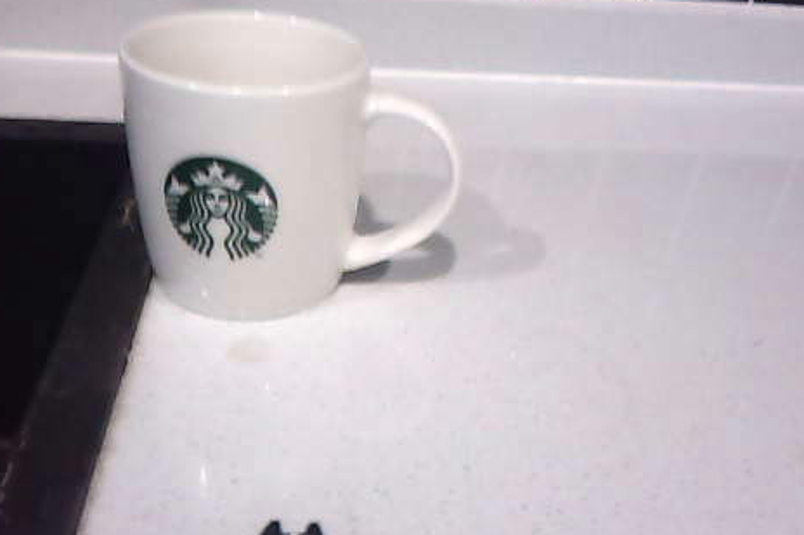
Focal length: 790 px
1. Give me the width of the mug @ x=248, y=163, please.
about 0.111 m
